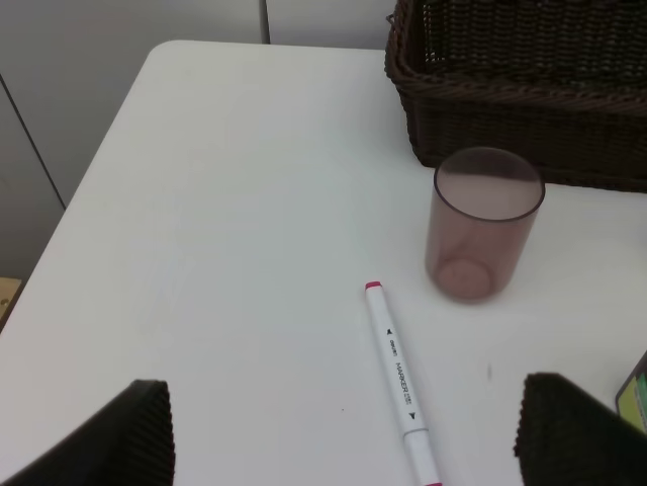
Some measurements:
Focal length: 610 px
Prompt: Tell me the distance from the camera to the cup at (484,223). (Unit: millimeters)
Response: 340

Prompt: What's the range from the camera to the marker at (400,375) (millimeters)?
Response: 361

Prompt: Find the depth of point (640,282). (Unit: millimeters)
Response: 413

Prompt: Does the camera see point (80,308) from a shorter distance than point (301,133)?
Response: yes

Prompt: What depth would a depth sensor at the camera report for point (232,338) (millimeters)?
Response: 393

